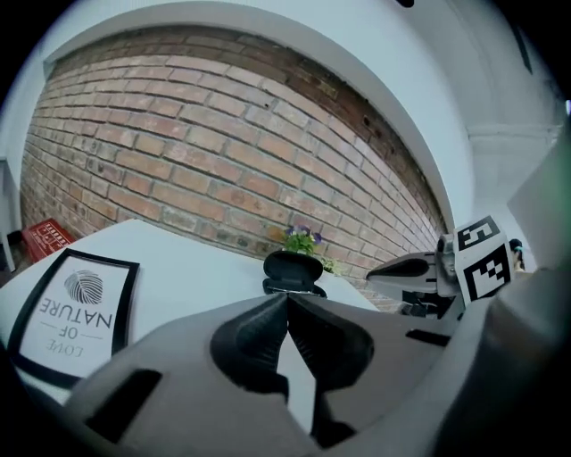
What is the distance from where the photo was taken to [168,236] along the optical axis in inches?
11.58

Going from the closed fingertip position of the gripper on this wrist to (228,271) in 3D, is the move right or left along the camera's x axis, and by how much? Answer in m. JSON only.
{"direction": "left", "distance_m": 0.141}

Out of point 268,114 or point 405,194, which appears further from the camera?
point 405,194

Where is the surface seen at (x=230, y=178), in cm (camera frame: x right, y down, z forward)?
(-15.0, -13.2, 34.1)

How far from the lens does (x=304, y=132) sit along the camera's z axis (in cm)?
36.0

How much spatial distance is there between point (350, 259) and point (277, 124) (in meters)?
0.566

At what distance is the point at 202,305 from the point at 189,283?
0.184 ft

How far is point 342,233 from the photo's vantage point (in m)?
0.489

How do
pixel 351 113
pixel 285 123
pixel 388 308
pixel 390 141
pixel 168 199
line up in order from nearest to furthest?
pixel 168 199
pixel 285 123
pixel 351 113
pixel 390 141
pixel 388 308

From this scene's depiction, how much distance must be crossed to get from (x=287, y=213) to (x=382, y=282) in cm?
30.9

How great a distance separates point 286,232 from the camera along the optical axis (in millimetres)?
392

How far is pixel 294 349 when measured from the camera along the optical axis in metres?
0.165

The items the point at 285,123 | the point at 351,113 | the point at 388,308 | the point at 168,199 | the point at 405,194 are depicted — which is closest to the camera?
the point at 168,199

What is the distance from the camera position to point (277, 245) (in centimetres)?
42.7

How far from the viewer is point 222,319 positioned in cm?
6.0

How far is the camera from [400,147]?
0.479m

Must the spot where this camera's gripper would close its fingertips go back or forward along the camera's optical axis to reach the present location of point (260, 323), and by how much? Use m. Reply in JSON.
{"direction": "back", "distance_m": 0.040}

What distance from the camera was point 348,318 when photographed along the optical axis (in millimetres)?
60

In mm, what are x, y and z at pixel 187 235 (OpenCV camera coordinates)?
(-285, 23, 342)

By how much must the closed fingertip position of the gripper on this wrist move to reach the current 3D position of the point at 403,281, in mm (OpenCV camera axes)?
(141, 15, 21)

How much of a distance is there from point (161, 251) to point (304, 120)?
522 mm

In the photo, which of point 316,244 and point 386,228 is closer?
point 316,244

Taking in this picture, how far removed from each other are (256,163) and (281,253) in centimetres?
25.2

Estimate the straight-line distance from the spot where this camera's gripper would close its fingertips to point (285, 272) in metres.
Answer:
0.220

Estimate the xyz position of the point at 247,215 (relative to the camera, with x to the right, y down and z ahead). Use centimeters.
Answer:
(-11.0, -3.4, 37.9)

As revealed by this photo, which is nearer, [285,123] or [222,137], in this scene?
[222,137]

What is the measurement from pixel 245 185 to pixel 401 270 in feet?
1.299
